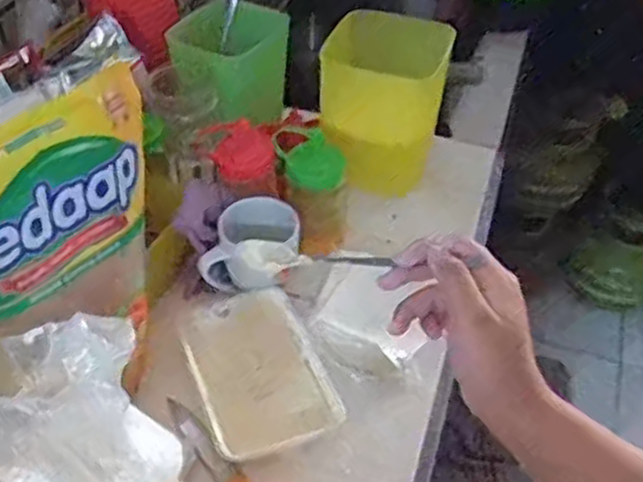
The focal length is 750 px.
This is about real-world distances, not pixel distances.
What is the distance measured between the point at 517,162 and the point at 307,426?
1261mm

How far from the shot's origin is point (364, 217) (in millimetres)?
857

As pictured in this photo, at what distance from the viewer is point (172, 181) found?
80.8cm

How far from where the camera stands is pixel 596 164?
1794mm

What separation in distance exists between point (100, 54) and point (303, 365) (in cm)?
38.3

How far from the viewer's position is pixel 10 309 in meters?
0.532

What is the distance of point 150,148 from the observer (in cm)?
79.9

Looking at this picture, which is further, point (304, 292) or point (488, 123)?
point (488, 123)

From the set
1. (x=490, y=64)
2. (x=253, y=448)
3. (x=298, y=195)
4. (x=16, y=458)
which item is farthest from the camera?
(x=490, y=64)

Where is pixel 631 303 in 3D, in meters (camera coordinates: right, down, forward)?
(0.805, 0.165, 2.040)

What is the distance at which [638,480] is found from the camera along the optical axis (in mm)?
454

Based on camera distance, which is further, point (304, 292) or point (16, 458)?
point (304, 292)

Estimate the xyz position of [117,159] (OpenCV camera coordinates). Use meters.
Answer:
(-0.157, -0.063, 0.562)

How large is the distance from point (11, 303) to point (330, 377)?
0.926 feet

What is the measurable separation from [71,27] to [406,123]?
1.249 feet

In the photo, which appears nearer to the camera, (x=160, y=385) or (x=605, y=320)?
(x=160, y=385)

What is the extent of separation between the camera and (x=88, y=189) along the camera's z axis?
547mm

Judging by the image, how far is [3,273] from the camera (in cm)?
51.2

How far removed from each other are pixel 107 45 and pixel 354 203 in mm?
321

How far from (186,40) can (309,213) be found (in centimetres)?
25.0

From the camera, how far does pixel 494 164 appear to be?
95.1 centimetres

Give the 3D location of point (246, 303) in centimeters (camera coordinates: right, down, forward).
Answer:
(-7.4, 6.1, 71.8)

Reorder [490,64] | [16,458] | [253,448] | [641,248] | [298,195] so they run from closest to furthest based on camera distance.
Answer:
[16,458], [253,448], [298,195], [490,64], [641,248]
